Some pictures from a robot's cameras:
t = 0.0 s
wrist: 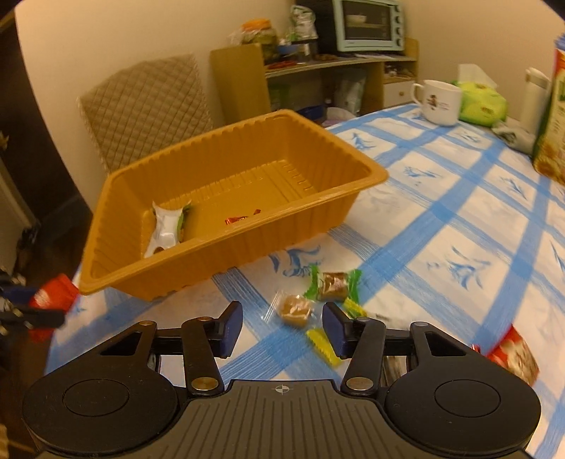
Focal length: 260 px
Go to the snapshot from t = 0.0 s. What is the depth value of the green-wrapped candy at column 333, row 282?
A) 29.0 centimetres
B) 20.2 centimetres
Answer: B
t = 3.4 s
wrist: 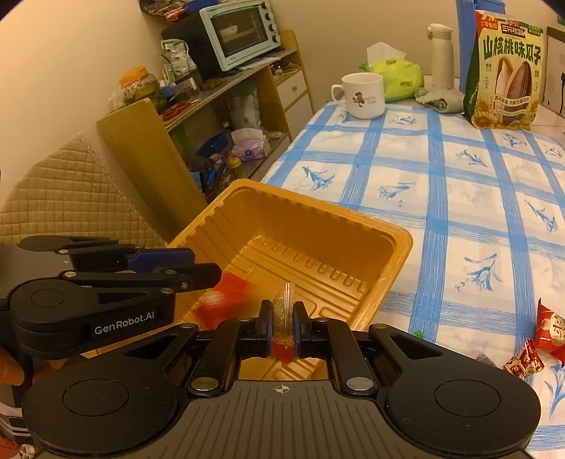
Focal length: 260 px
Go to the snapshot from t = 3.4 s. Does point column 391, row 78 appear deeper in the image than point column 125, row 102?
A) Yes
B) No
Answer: B
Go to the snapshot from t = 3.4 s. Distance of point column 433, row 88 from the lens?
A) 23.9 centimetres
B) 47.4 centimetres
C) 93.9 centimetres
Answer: B
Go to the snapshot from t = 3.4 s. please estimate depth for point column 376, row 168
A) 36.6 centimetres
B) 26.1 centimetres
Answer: A
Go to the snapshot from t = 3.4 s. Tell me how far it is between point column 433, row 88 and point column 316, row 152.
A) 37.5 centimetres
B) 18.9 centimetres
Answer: A
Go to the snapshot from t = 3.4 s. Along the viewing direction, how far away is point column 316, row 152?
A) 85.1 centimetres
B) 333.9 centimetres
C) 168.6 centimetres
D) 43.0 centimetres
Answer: D
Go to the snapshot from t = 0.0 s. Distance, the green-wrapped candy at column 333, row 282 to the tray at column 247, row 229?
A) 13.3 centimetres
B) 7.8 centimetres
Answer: B
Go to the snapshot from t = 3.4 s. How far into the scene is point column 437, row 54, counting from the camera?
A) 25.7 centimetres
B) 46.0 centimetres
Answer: B
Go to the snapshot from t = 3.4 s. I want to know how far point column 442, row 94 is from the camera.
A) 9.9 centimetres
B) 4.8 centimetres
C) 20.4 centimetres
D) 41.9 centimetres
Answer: D
